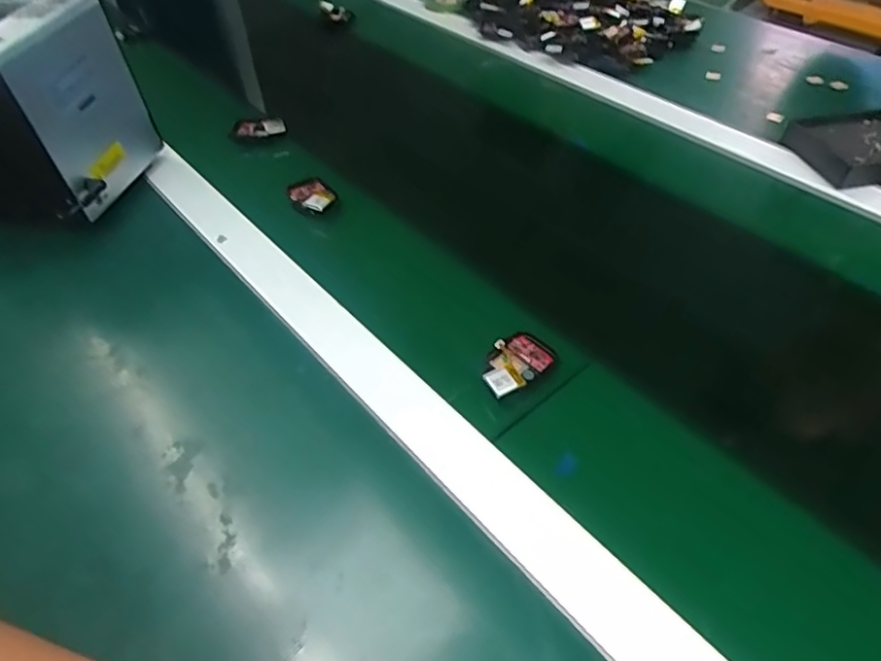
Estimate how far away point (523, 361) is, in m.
0.394
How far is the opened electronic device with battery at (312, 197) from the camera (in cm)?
52.7
